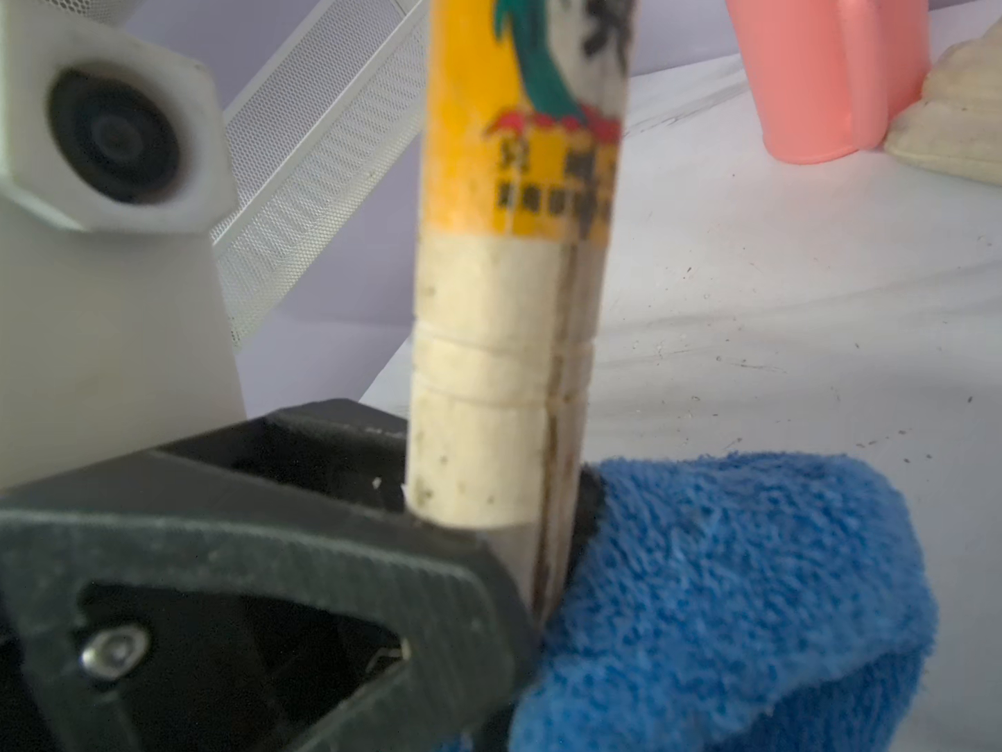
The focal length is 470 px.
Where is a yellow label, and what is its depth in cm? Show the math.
Location: (483, 183)
Edges: (427, 106), (621, 123)
Apparent span = √((621 − 427)² + (123 − 106)²) = 195 px
Physical span ≈ 2.1 cm
Depth = focal length × physical span / apparent span = 470 × 2.1 / 195 = 5.1 cm
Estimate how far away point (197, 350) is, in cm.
10.5
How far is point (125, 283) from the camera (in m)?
0.09
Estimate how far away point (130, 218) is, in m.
0.08
